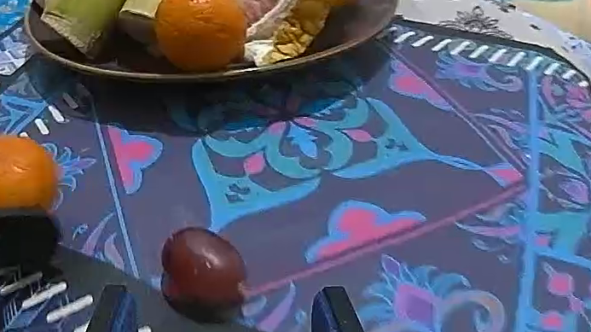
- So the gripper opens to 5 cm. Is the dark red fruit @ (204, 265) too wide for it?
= No.
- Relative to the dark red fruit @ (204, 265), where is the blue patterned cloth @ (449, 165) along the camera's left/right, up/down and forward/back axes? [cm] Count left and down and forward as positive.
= -9.0, -2.8, +4.2
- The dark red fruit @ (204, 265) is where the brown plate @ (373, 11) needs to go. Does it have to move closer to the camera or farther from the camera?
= closer
